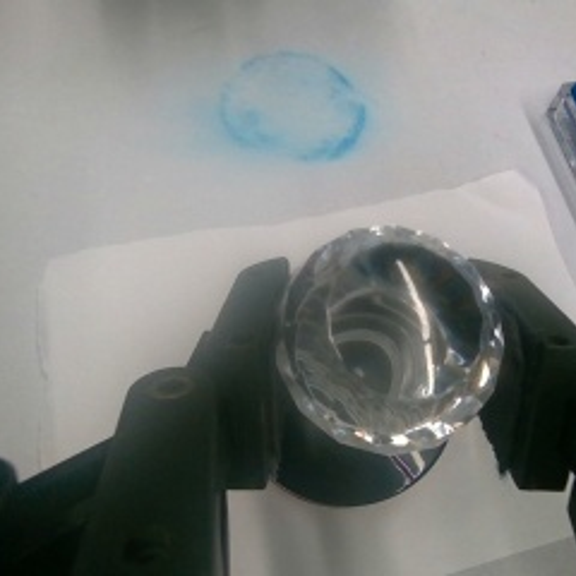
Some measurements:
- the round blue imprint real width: 1.9 inches
